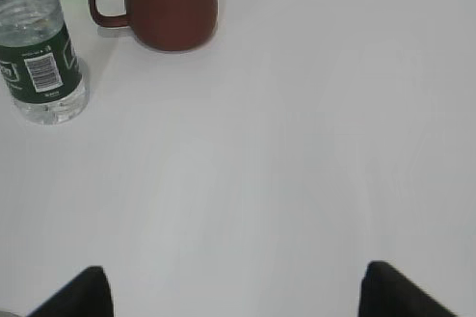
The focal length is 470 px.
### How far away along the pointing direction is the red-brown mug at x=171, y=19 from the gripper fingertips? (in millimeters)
About 302 mm.

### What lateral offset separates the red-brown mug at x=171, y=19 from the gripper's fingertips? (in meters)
Left by 0.047 m.

